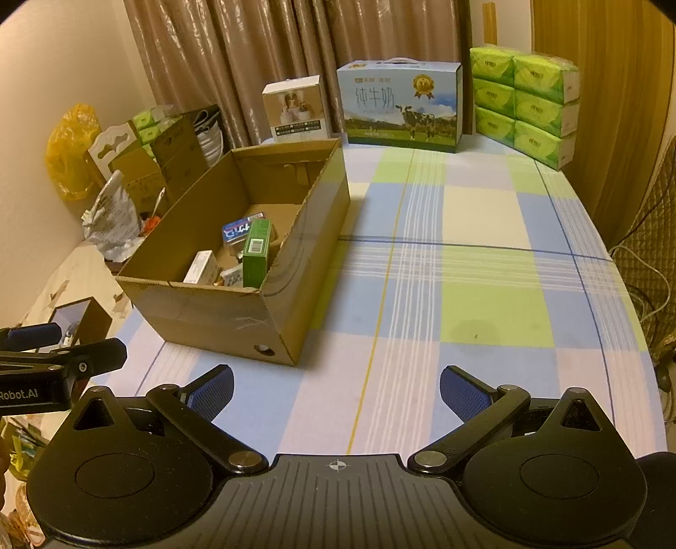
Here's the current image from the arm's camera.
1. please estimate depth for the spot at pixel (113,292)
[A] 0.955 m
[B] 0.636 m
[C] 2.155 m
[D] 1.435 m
A
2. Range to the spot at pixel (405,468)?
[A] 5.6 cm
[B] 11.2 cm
A
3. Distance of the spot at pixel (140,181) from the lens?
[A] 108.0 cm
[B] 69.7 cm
A
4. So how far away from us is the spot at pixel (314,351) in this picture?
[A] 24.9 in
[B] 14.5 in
B
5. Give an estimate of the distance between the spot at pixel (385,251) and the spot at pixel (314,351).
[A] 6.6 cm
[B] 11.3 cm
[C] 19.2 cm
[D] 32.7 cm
C
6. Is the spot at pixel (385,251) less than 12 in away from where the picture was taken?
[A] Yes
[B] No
B
